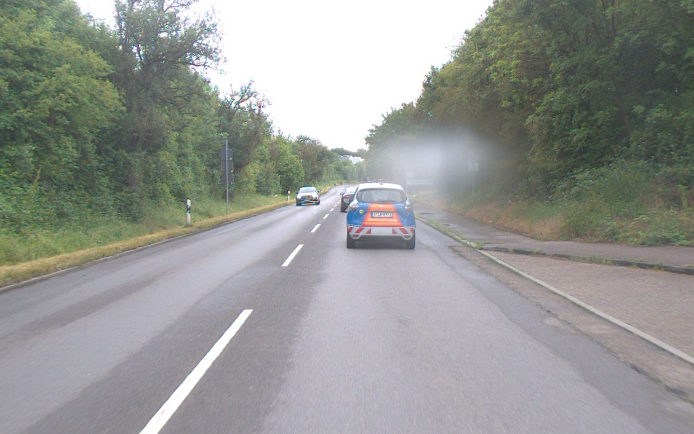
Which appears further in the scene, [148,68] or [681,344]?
[148,68]

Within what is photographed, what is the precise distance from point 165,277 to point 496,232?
14701 mm

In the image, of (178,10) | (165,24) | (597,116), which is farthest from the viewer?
(178,10)

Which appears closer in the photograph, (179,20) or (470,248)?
(470,248)

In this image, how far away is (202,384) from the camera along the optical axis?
22.5ft

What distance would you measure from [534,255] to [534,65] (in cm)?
1471

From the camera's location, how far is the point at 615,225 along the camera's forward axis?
20088 millimetres

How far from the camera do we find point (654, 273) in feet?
48.3

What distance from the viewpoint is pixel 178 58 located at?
35.3 m

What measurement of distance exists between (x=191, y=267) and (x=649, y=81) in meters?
19.0

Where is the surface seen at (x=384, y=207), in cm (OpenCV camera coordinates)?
(89, -21, 2038)

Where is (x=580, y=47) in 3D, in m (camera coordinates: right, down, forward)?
(7.26, -5.01, 26.82)

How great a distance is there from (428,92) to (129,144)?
29917 mm

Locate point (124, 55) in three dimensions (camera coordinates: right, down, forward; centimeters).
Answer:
(-886, -613, 3492)

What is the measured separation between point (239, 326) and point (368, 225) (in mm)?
10959

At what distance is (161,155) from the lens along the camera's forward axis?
41636 millimetres

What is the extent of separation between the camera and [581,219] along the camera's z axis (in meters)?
21.7

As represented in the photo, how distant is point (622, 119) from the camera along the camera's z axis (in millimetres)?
26041

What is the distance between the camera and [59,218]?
27099 mm

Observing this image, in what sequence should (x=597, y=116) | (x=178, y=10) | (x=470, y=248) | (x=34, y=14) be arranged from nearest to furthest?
(x=470, y=248), (x=597, y=116), (x=34, y=14), (x=178, y=10)

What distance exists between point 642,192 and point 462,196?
30160 mm

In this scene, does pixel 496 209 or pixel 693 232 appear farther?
pixel 496 209

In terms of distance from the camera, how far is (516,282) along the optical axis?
47.1 feet
